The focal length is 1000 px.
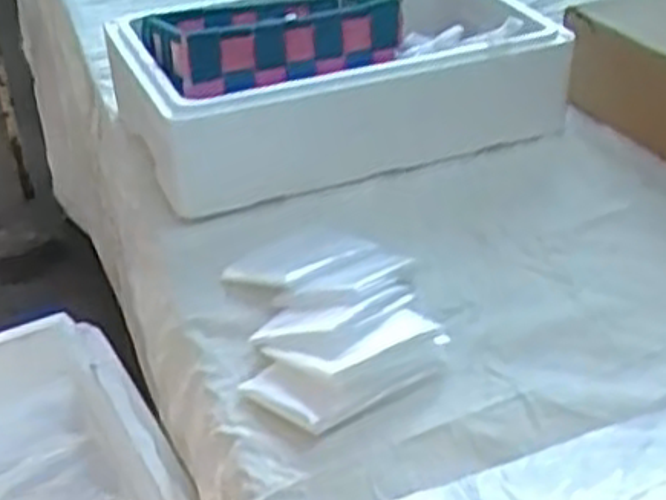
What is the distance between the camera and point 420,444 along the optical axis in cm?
51.9

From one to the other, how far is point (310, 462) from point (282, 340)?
0.08 metres

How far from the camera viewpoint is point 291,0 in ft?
2.74

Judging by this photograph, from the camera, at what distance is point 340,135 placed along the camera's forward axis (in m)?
0.72

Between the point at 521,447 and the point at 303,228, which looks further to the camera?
the point at 303,228

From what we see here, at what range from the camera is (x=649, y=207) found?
69.9 cm

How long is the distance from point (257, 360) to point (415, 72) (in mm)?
258

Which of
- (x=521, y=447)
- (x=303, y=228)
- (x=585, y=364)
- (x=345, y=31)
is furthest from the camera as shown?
(x=345, y=31)

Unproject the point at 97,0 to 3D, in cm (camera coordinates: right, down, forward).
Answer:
(-24.7, -26.1, 104.2)

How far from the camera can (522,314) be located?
1.998 feet

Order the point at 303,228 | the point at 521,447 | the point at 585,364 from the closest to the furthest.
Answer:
the point at 521,447 → the point at 585,364 → the point at 303,228

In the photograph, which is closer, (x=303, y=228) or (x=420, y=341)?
(x=420, y=341)

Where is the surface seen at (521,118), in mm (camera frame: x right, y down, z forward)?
(144, -101, 764)

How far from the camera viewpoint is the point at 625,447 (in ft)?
1.67

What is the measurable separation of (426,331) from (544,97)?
0.27 metres

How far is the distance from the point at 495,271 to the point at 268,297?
0.15 meters

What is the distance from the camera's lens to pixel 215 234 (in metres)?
0.70

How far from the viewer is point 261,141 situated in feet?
2.30

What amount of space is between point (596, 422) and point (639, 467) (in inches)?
1.29

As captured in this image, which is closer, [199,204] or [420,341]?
[420,341]

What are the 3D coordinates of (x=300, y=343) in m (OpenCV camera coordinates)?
(-0.018, 0.052, 0.562)

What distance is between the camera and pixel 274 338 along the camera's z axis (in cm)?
57.2

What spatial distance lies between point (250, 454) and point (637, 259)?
28.8 cm
